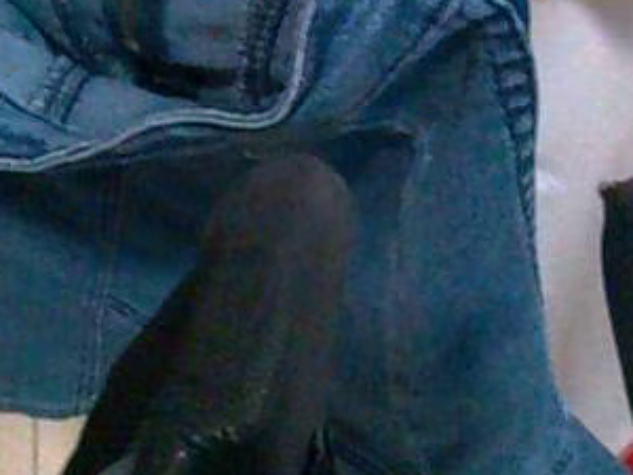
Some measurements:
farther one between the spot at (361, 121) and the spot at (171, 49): The spot at (171, 49).
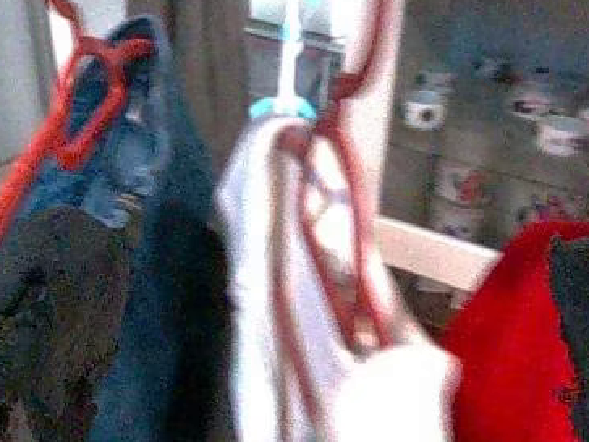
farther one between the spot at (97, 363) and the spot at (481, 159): The spot at (481, 159).
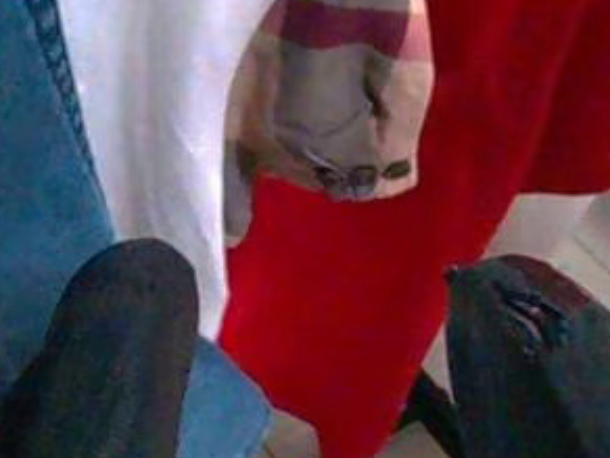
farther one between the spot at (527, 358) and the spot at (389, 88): The spot at (389, 88).
